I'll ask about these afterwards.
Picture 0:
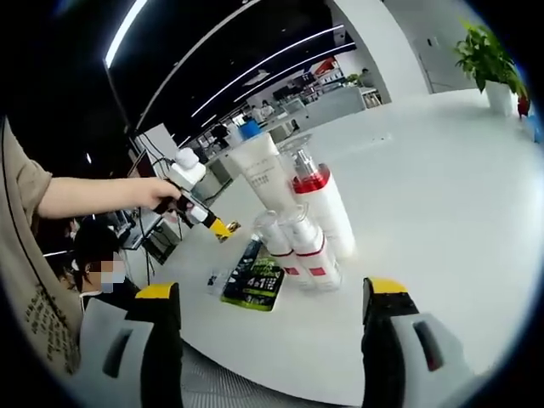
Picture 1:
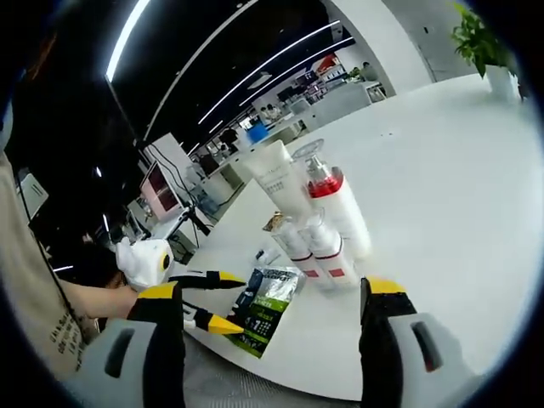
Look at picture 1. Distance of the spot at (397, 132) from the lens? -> 0.400 meters
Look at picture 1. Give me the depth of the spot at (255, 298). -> 0.272 meters
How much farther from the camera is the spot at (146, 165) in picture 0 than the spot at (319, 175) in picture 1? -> 0.412 meters
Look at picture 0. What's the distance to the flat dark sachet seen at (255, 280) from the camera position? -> 0.267 meters
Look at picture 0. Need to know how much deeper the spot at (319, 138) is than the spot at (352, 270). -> 0.561 meters
